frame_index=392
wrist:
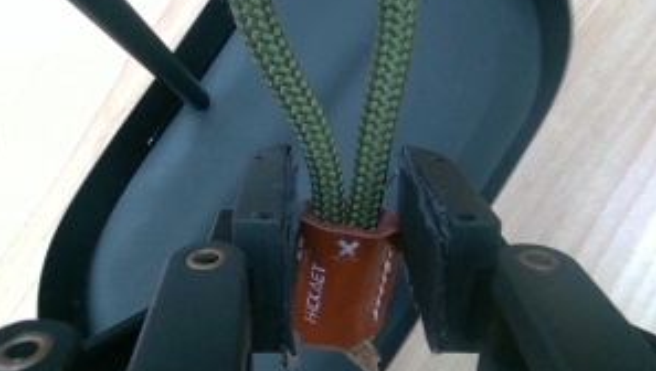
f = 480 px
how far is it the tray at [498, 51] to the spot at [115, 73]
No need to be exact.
approx. 8 inches
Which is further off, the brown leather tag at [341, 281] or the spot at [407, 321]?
the spot at [407, 321]
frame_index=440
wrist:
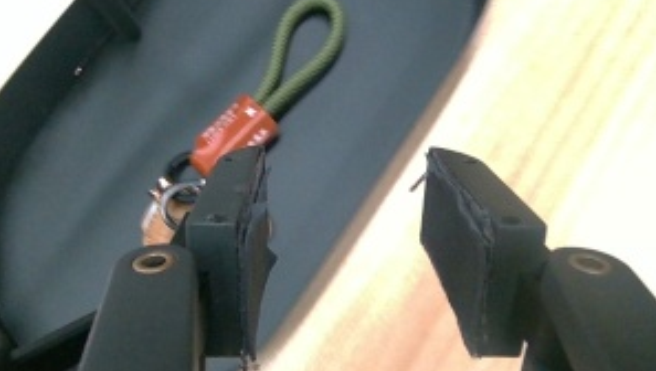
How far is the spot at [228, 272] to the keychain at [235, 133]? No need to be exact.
approx. 6 inches
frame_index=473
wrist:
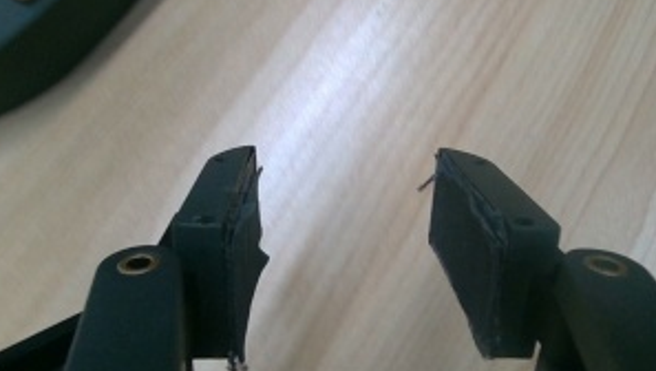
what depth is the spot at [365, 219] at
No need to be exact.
approx. 6 inches
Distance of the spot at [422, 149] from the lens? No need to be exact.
approx. 7 inches
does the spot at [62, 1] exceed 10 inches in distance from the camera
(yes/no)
no
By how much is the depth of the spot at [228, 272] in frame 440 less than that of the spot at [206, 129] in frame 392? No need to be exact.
6 inches
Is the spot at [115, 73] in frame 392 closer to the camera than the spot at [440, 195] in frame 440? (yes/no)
no
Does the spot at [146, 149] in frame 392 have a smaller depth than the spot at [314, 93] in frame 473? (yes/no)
no
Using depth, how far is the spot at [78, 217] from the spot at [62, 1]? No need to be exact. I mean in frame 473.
approx. 3 inches
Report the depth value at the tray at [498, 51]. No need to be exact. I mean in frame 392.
approx. 9 inches
